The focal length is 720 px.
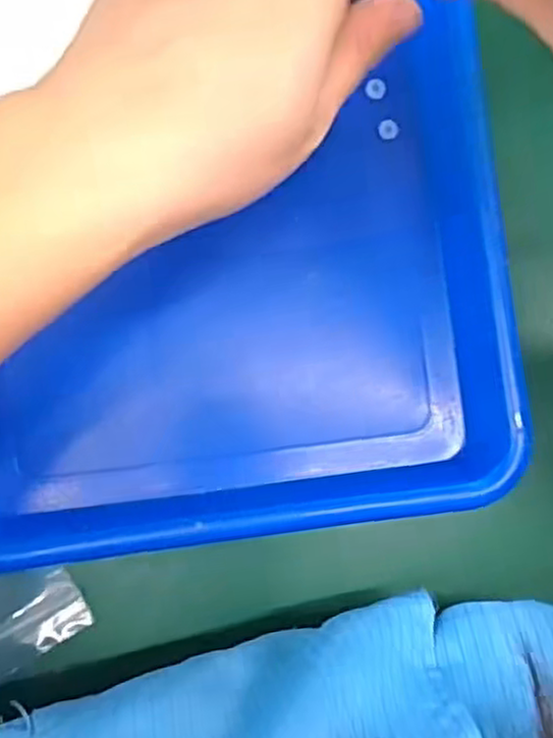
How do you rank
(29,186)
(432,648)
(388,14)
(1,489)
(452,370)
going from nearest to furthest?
1. (29,186)
2. (388,14)
3. (432,648)
4. (1,489)
5. (452,370)

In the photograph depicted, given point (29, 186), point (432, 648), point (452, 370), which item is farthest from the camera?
point (452, 370)

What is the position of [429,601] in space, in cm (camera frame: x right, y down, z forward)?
(5.8, 8.8, 26.7)

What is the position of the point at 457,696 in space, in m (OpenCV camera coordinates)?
(0.060, 0.108, 0.230)

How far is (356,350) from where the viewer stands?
34.6cm

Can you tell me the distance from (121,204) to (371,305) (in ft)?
0.561

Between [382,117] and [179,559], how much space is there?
0.221 m

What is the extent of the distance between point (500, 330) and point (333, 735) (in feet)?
0.597

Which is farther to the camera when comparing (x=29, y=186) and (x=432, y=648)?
(x=432, y=648)

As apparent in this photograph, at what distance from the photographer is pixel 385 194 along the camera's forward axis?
0.343m

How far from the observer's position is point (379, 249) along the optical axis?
0.345 meters

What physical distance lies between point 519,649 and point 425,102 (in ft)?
0.768

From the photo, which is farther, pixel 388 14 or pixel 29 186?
pixel 388 14

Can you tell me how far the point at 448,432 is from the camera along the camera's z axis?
0.326 meters

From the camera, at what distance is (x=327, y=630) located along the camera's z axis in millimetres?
256

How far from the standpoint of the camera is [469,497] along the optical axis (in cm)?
30.6

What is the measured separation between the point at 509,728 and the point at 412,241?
0.689 feet

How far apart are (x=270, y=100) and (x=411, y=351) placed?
160mm

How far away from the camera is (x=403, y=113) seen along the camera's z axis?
0.341 m

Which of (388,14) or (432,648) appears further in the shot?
(432,648)

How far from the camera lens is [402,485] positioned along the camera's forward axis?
1.074 feet

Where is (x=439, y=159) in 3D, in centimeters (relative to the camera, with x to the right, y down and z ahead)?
(7.2, -9.2, 33.4)

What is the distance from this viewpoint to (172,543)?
32.3 centimetres
